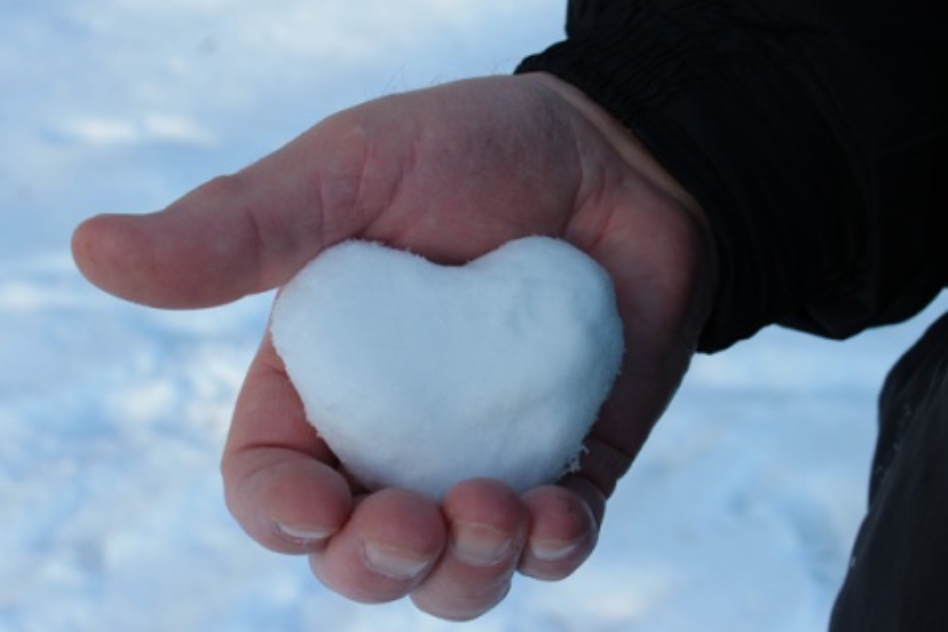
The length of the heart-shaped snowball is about 0.075 m.
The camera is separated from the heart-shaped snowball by 0.396 m.
